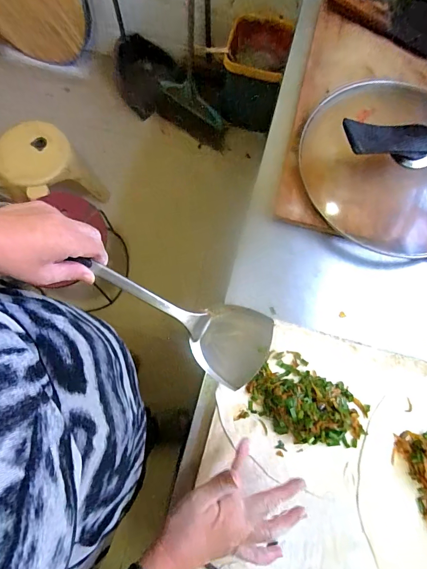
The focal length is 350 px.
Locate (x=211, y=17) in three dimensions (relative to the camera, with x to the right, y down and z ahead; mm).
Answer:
(-8, -903, 1220)

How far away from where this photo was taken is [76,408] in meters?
0.33

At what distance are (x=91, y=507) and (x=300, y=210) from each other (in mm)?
472

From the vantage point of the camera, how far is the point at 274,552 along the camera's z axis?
1.279 feet

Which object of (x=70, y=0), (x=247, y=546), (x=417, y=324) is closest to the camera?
(x=247, y=546)

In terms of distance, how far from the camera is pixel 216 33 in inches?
49.66

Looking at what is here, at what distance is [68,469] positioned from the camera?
0.25m

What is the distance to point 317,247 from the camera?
0.55 m

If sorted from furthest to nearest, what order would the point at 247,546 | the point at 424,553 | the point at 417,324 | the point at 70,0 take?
the point at 70,0 > the point at 417,324 > the point at 424,553 > the point at 247,546

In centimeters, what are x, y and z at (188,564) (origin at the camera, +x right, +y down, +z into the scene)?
(-2.7, 29.5, 35.5)

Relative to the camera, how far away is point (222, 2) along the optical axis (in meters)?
1.18

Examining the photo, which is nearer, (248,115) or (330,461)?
(330,461)

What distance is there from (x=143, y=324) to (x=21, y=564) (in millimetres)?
949

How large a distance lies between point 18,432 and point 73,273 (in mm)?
187

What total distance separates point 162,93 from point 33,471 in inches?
57.82

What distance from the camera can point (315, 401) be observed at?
17.62 inches

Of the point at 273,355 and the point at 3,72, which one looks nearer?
the point at 273,355

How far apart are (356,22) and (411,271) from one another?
1.503 ft

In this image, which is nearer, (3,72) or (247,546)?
(247,546)

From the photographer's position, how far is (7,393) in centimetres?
22.2

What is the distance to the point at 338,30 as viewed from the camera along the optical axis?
65.4cm

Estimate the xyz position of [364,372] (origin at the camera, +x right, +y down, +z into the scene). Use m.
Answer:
(0.207, 0.123, 0.484)

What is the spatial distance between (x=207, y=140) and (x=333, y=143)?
1025 mm
